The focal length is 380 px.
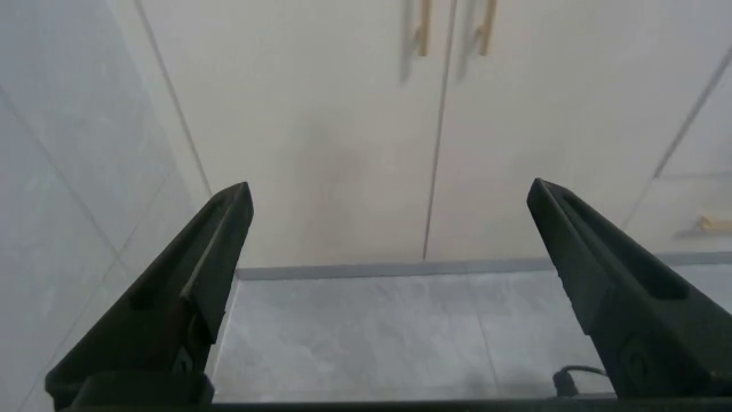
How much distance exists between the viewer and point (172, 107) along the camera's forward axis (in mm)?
545

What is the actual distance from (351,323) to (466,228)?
1.011 ft

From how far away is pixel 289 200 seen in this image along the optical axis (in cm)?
67.9

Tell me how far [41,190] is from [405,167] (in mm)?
480

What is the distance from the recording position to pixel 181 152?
22.82 inches

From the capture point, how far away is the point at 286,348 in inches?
29.73

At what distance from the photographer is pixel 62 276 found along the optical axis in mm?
389

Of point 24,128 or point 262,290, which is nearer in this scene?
point 24,128

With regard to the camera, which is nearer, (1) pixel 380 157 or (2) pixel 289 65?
(2) pixel 289 65

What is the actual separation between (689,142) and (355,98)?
0.59 metres

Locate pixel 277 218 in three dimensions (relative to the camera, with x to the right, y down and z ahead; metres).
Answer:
(-0.162, 0.015, 0.704)

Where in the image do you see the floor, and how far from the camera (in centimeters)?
[378,332], 77.8 centimeters

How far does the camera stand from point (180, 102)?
0.55 m

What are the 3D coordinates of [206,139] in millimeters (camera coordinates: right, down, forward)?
(-248, -111, 592)

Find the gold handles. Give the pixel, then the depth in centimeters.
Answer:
(426,30), 50.1 centimeters

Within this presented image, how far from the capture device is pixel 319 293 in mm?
837

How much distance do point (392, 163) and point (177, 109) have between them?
341 mm

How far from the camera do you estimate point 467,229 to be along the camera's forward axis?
75.3cm
